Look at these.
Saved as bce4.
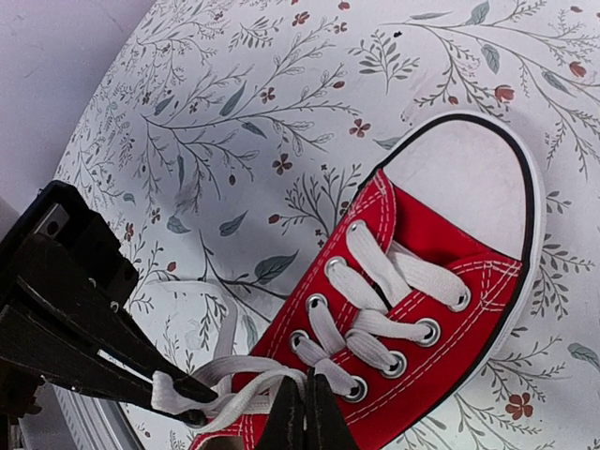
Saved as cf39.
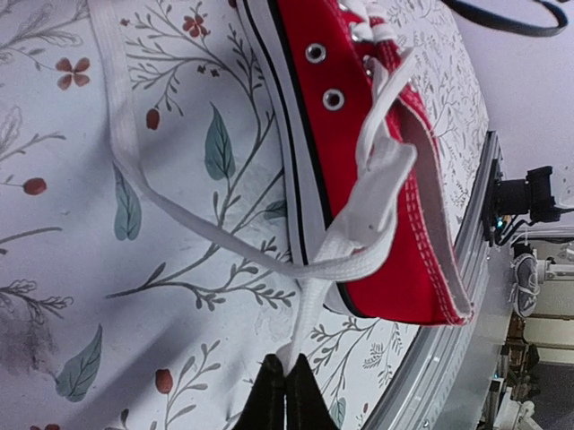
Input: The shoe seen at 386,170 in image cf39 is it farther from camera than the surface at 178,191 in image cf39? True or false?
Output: false
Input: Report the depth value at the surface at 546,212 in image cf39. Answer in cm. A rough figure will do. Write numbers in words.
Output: thirty-six centimetres
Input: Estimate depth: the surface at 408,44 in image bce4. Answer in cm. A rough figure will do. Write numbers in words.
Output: eighteen centimetres
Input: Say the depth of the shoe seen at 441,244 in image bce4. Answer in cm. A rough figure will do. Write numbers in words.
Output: eleven centimetres
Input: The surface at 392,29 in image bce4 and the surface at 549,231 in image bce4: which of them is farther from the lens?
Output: the surface at 392,29 in image bce4
